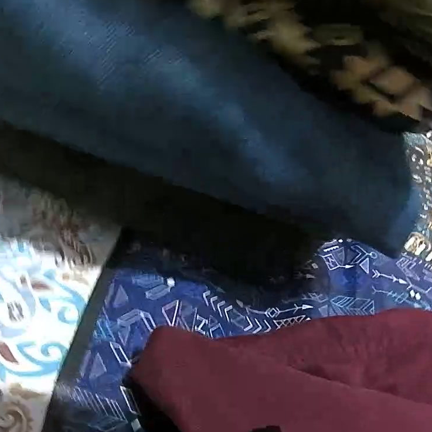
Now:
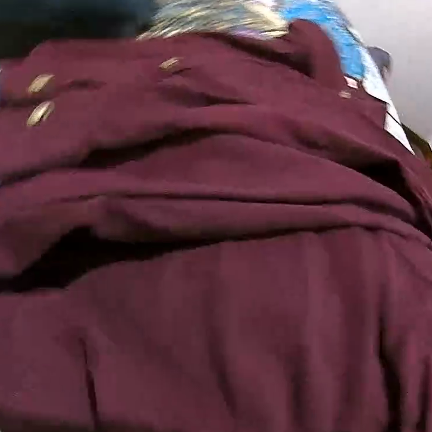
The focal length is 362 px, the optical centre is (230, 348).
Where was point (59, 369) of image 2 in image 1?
out of view
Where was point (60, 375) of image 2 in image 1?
out of view
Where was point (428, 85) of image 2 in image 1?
out of view
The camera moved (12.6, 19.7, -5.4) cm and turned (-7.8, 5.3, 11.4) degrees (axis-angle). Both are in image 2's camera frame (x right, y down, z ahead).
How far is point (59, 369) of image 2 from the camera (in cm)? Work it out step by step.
In image 1: out of view, so can't triangulate
Estimated depth ≈ 11.4 cm
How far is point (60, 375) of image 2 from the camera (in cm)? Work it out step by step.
In image 1: out of view, so can't triangulate
Estimated depth ≈ 11.4 cm
